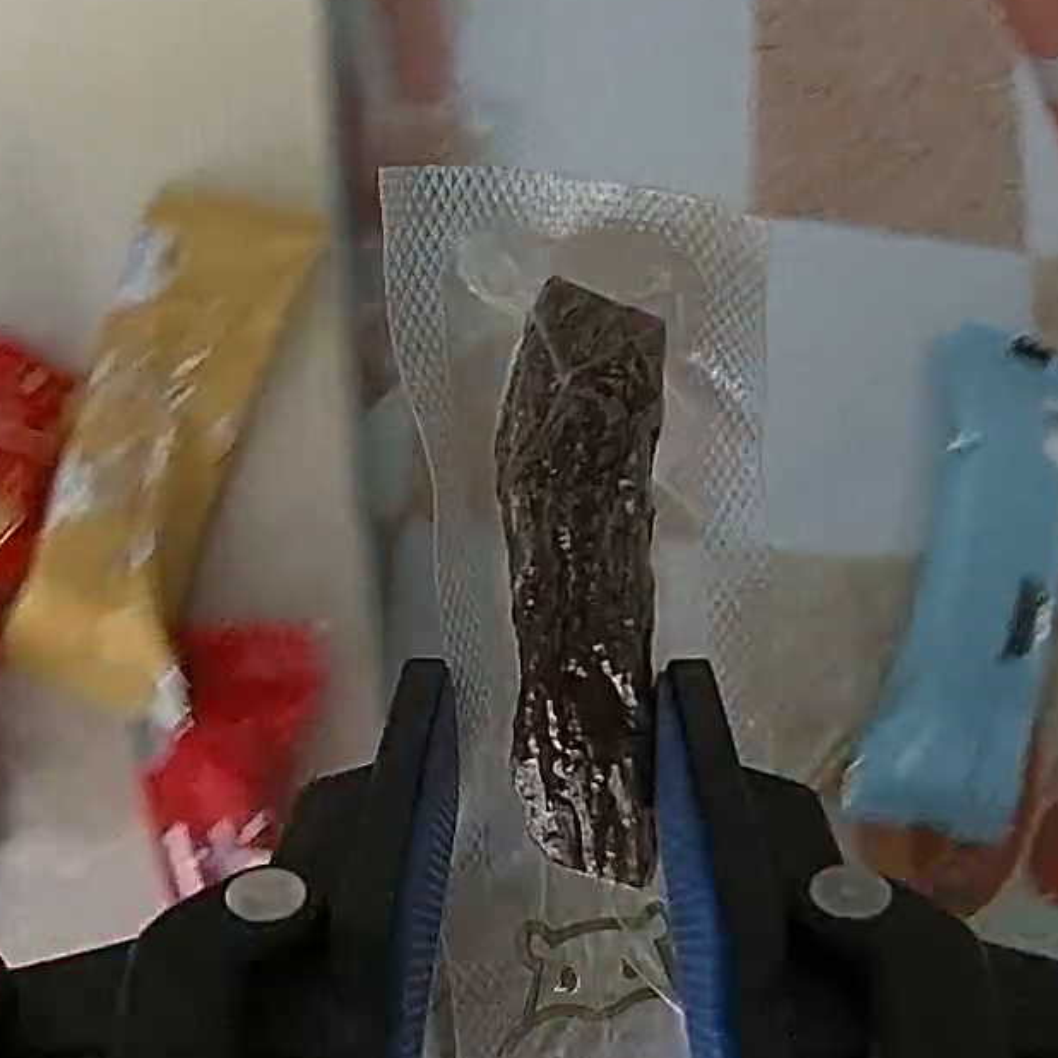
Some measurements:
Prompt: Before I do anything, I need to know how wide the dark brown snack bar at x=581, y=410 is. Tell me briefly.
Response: I'd say 1.6 cm.

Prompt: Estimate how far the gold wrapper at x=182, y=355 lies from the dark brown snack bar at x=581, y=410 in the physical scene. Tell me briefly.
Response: Around 9.3 cm, point to point.

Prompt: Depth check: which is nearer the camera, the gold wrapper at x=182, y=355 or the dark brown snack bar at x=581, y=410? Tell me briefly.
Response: I'd say the dark brown snack bar.

